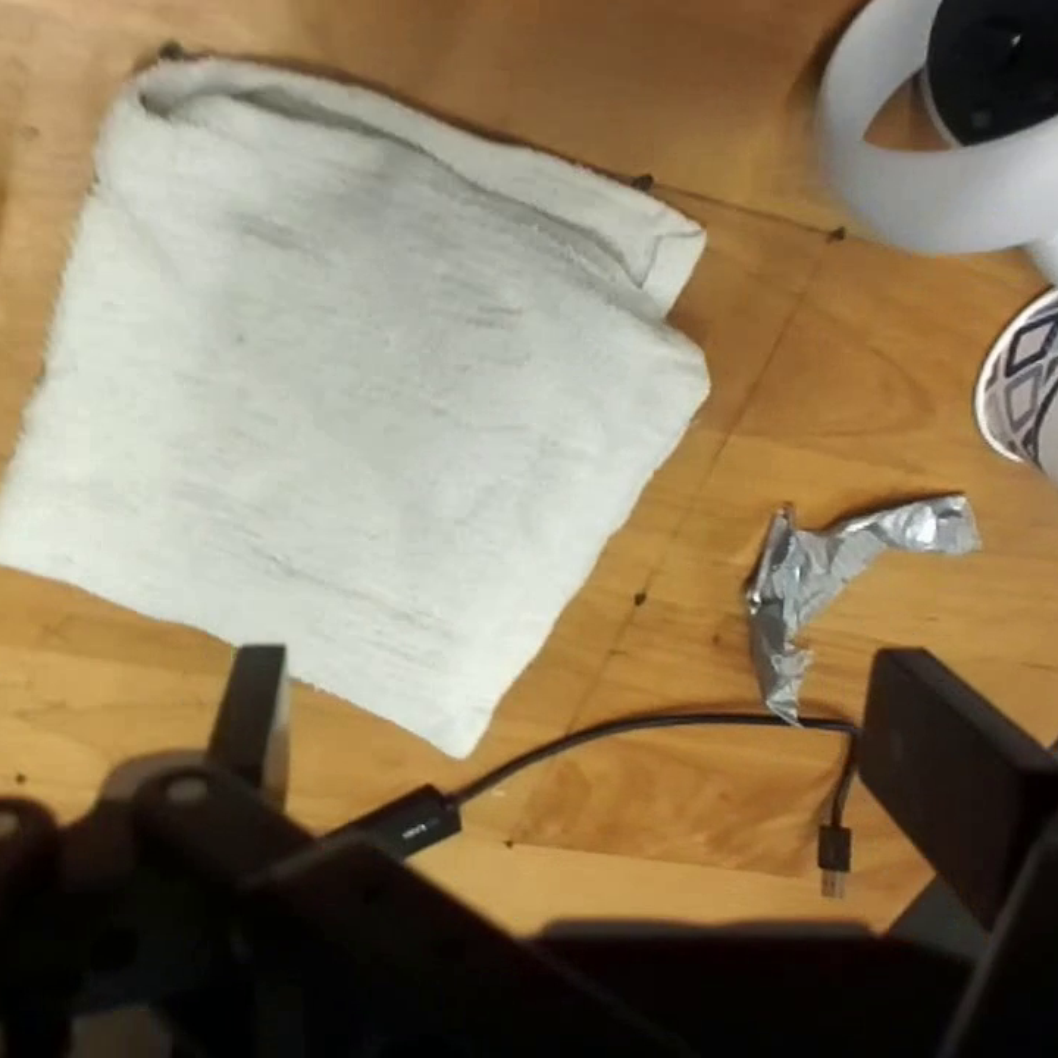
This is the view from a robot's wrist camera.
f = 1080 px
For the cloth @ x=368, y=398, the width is 20.1 cm.
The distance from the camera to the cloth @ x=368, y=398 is 35.1 cm.
